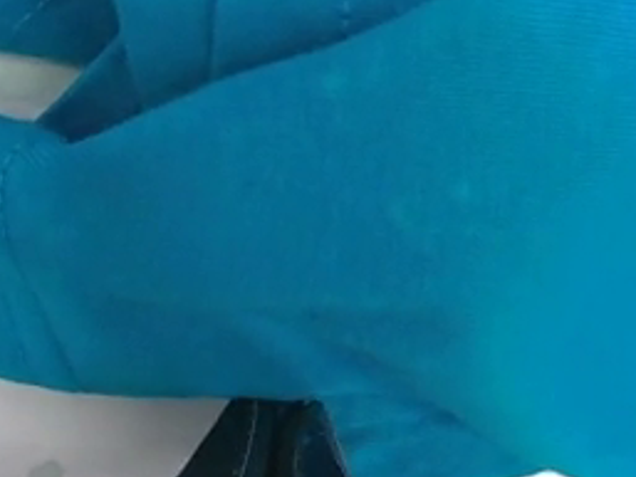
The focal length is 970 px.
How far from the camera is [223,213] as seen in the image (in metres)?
0.114

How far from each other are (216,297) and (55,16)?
0.138ft

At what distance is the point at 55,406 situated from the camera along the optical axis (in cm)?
14.9

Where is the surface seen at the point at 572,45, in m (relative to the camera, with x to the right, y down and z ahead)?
(0.029, -0.022, 0.111)

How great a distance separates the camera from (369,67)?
108 mm

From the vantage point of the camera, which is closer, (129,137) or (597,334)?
(129,137)

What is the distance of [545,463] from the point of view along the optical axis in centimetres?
14.4

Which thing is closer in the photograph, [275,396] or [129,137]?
[129,137]

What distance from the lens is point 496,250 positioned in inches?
4.61

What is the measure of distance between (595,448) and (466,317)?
0.139 ft

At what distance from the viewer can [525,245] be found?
118 millimetres

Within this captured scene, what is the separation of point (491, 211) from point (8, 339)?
0.067m

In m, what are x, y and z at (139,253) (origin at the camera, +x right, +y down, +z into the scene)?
(-0.022, 0.002, 0.118)

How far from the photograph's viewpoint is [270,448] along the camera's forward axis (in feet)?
0.394

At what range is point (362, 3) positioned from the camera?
11.2 centimetres

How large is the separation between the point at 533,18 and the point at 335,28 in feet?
0.074

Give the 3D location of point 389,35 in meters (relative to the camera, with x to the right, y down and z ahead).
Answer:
(0.008, -0.022, 0.107)

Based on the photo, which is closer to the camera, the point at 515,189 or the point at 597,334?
the point at 515,189

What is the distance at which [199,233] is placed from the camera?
116 millimetres
